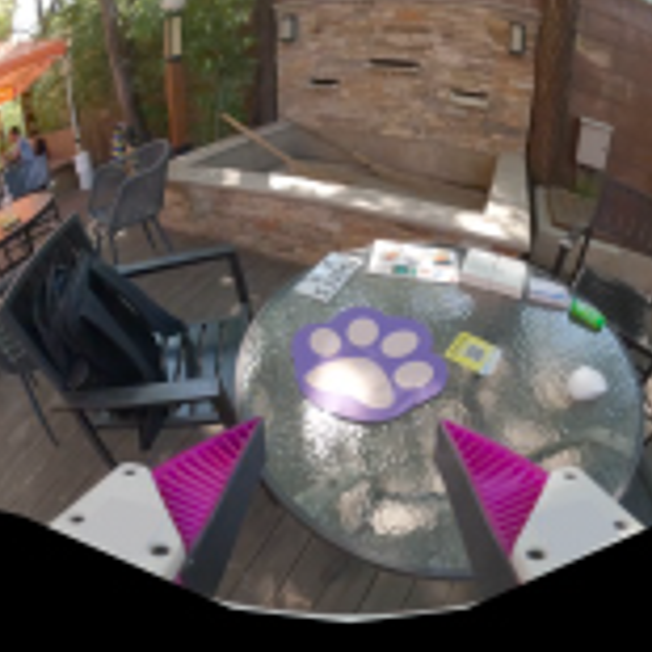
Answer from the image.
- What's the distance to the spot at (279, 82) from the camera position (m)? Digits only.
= 3.26
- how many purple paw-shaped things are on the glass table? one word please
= one
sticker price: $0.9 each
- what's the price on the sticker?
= $0.9 each
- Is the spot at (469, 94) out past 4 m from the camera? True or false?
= False.
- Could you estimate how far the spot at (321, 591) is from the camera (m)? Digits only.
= 0.90
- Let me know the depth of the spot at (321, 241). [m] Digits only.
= 2.01
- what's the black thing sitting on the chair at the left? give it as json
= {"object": "backpack"}
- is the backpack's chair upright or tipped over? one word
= upright
